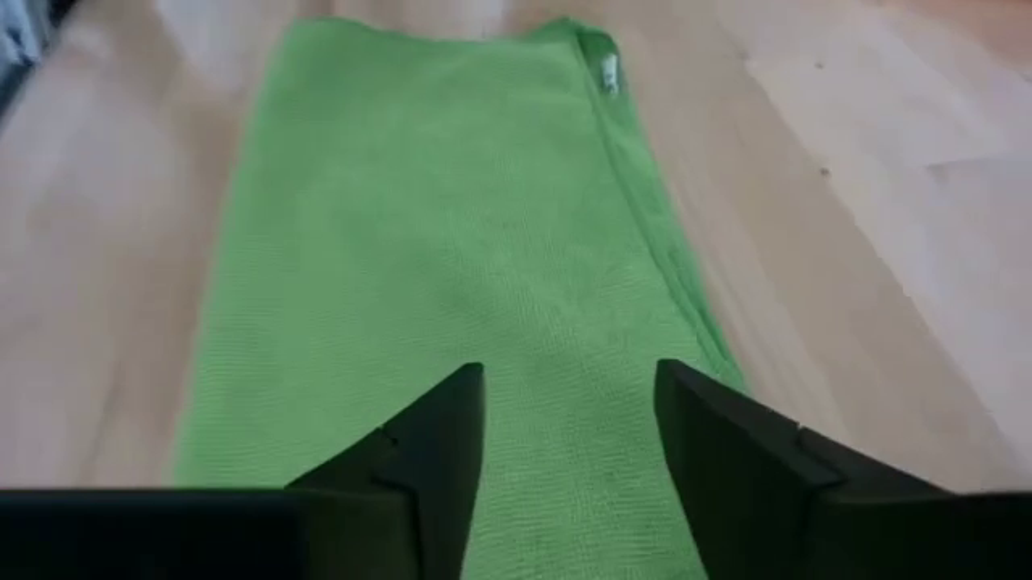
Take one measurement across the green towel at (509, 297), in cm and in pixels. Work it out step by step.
Real size ≈ 21.7 cm
Edge pixels: (221, 240), (721, 339)
Size in pixels = sqrt((721 - 221)^2 + (339 - 240)^2) = 510 px
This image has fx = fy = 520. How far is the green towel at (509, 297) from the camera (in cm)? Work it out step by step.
Depth = focal length * real size / size in pixels = 520 * 21.7 / 510 = 22.1 cm
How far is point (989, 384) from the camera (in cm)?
17.9
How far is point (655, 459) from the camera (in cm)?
17.0
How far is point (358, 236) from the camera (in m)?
0.231
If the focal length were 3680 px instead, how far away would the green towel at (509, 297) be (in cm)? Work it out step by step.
Depth = focal length * real size / size in pixels = 3680 * 21.7 / 510 = 156.6 cm
